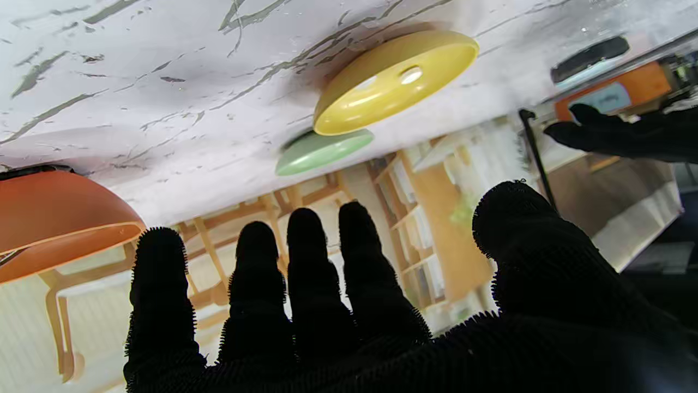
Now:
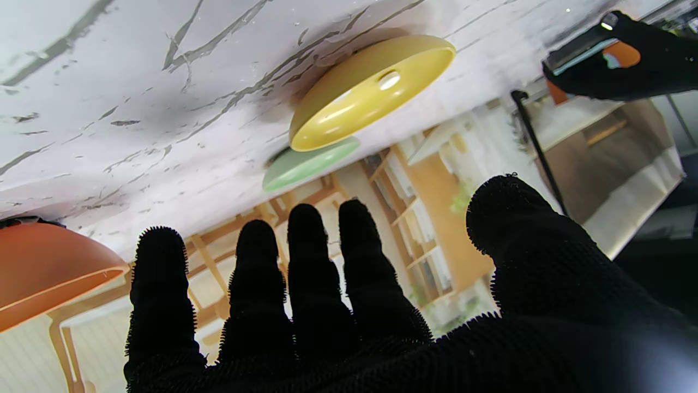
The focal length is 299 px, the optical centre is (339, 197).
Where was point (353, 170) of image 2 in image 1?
[358, 171]
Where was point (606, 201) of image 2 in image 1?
[603, 228]
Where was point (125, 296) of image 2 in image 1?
[123, 272]
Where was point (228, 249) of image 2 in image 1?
[229, 236]
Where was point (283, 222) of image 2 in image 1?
[286, 215]
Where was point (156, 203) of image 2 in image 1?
[174, 174]
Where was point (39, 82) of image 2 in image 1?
[114, 25]
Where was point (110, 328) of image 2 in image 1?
[107, 302]
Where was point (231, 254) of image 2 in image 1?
[232, 242]
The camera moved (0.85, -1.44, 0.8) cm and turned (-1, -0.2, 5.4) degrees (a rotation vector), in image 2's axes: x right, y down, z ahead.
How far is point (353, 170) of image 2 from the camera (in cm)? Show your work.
Match in image 1: (358, 171)
Lens distortion: small
Without the rotation = (358, 171) rotated by (1, 0.2, -5.4) degrees = (356, 164)
Parallax in y = 164 − 170 = -6 px, too small to triangulate
Estimated depth ≈ 64.6 cm
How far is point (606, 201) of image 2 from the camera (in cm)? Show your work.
Match in image 1: (603, 228)
Lens distortion: small
Without the rotation = (603, 228) rotated by (1, 0.2, -5.4) degrees = (606, 198)
Parallax in y = 198 − 201 = -3 px, too small to triangulate
Estimated depth ≈ 165.6 cm
